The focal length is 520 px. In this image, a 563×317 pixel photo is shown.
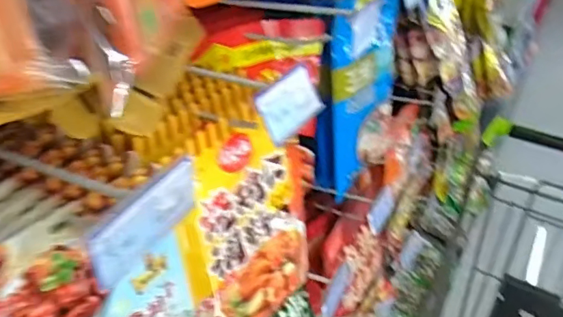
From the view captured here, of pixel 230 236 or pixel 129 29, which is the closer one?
pixel 129 29

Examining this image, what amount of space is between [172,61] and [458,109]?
4.785ft

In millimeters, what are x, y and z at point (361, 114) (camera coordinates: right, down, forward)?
(114, -63, 739)

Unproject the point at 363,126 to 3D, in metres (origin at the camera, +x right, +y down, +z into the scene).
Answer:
(0.120, -0.047, 0.757)

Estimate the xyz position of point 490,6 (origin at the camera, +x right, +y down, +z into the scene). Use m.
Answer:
(0.779, -0.566, 1.927)

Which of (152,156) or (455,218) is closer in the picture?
(152,156)

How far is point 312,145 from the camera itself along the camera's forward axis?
74.8 cm

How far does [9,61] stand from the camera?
23.7 centimetres

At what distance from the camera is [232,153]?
1.506 feet

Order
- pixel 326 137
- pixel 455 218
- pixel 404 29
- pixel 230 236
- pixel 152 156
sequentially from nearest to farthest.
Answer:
pixel 152 156 → pixel 230 236 → pixel 326 137 → pixel 404 29 → pixel 455 218

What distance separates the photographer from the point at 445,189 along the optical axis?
1.956m

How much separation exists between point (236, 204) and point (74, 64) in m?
0.228

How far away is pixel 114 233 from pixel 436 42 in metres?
0.848

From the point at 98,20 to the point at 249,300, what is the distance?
0.319 metres

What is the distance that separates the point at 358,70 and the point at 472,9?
81.1 cm

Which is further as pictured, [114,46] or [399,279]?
[399,279]

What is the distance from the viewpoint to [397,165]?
3.847 ft

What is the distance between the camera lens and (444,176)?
1.949 meters

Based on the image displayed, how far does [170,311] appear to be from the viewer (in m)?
0.411

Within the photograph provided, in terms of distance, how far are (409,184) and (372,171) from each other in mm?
104

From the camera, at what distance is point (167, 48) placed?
0.358 m

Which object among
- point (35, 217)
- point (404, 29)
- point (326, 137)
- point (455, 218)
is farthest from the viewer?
point (455, 218)

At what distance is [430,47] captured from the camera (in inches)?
38.23
